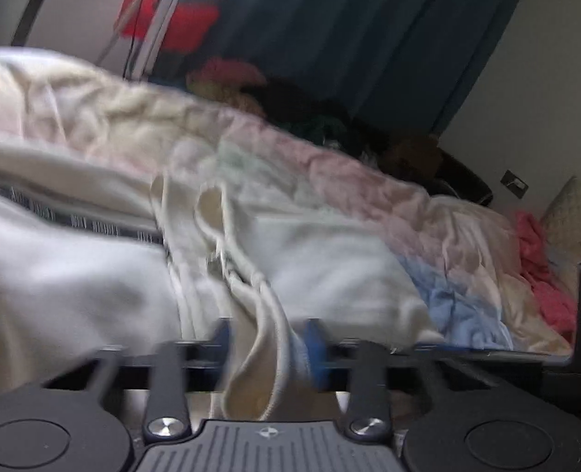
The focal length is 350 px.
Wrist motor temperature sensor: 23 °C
Q1. Distance of the pastel bed quilt at (358, 179) from the lens in centimetres?
A1. 65.6 centimetres

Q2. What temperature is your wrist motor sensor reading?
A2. 23 °C

Q3. Which one is less deep in the scene, the surface at (238, 50) or the spot at (191, 27)?
A3. the spot at (191, 27)

Q4. Which one's further back, the pink cloth at (543, 263) or the cream-white garment at (11, 272)?
A4. the pink cloth

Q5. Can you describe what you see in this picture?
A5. A black gripper is at a fold of cream-white cloth, with a pastel patterned quilt, a dark blue surface and a pale wall behind it.

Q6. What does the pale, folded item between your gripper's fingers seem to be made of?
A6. Soft woven fabric

